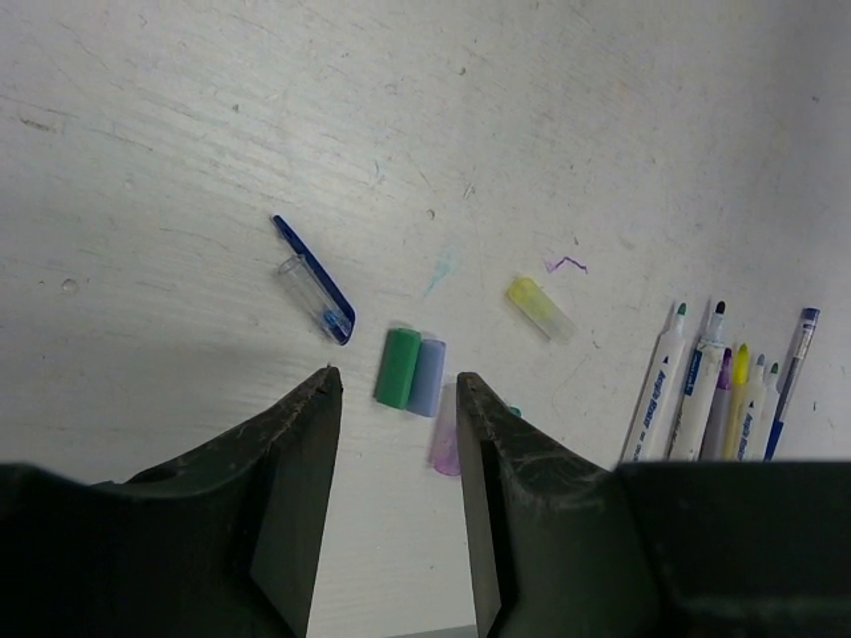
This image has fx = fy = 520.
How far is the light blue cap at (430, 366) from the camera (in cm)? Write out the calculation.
Real span ≈ 3.2 cm
Edge pixels: (420, 415), (437, 339)
Apparent span = √((437 - 420)² + (415 - 339)²) = 78 px
Distance from the camera = focal length × real span / apparent span = 520 × 3.2 / 78 = 21.3 cm
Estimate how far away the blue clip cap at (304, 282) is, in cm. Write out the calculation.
Real span ≈ 1.6 cm
Edge pixels: (288, 295), (323, 269)
Apparent span = √((323 - 288)² + (295 - 269)²) = 44 px
Distance from the camera = focal length × real span / apparent span = 520 × 1.6 / 44 = 18.9 cm
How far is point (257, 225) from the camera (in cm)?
17.5
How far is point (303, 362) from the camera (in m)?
0.193
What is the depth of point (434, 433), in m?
0.228
